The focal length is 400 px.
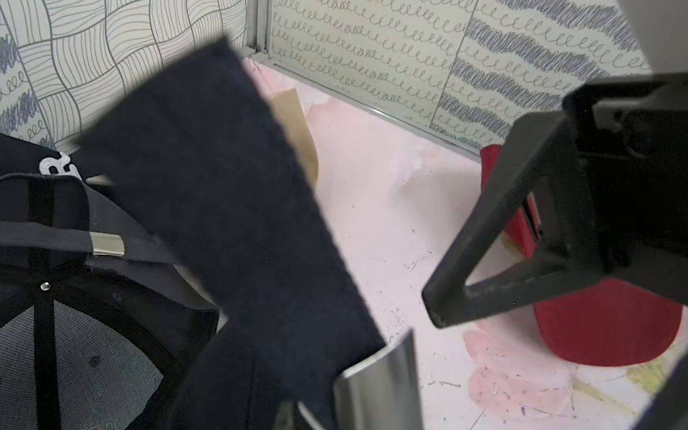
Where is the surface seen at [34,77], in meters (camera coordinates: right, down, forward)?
(-0.322, -0.134, 0.381)

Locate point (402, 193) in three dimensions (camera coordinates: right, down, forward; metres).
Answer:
(0.070, -0.026, 0.510)

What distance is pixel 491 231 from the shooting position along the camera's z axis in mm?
141

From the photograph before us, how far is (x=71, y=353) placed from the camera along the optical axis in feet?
1.013

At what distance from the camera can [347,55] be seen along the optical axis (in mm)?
680

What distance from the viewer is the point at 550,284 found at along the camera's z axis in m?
0.159

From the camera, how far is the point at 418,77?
646 mm

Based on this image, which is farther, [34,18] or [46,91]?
[46,91]

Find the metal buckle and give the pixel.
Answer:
(377, 405)

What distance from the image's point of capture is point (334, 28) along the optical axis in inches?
25.95

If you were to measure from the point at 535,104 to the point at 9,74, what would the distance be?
0.640 metres

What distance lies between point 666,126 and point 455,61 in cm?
52.3

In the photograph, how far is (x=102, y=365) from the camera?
311mm

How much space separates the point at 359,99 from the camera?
0.722 meters

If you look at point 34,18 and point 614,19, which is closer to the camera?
point 34,18

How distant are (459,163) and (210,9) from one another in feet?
1.401

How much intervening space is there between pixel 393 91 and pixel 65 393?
58.4 centimetres

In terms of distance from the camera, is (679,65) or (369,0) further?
(369,0)
